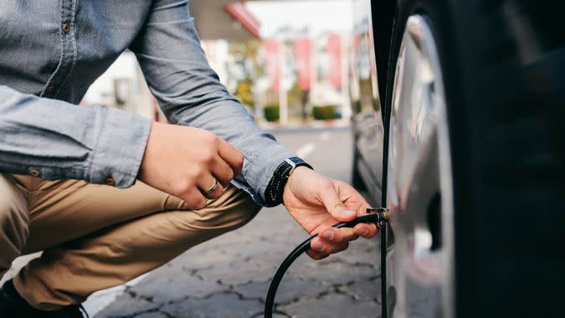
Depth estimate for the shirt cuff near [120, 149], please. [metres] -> 1.086 metres
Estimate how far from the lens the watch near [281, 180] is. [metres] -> 1.330 metres
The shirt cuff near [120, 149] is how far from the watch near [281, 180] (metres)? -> 0.309 metres
